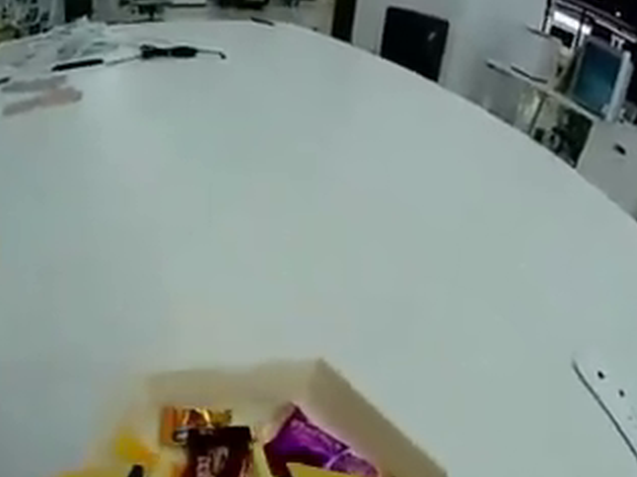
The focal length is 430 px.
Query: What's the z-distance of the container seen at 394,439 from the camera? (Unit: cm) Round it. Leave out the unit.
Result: 23
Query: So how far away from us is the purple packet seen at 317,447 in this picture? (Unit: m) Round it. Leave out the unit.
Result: 0.22
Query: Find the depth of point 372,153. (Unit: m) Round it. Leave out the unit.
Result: 0.64
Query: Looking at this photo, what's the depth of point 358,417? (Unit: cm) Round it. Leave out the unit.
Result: 25
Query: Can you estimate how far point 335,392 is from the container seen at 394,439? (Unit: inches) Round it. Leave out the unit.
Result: 2
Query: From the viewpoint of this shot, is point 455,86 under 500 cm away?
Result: yes
